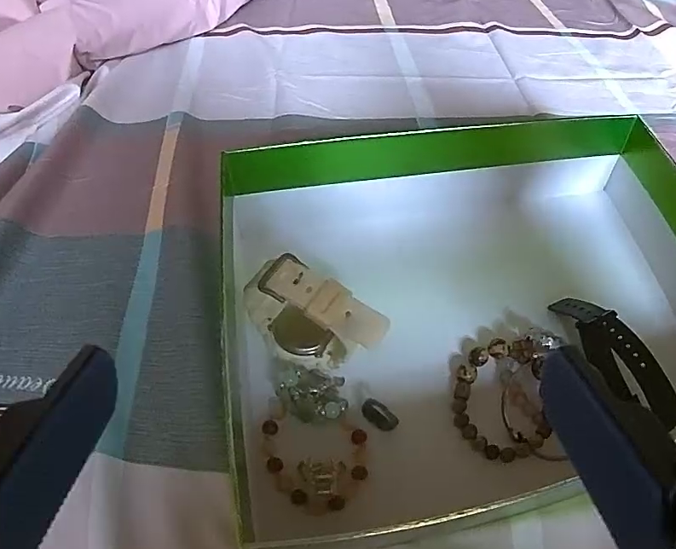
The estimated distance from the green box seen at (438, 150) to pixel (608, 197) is 15.4 cm.
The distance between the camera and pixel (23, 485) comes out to 7.0 cm.
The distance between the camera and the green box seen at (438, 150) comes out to 30.0 cm.
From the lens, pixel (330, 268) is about 32.1 cm away.
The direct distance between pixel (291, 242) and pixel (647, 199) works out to 24.1 cm.
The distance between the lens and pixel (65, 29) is 36.1 cm.
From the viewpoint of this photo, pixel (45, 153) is 34.8 cm away.
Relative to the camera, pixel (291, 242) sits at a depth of 32.8 cm.
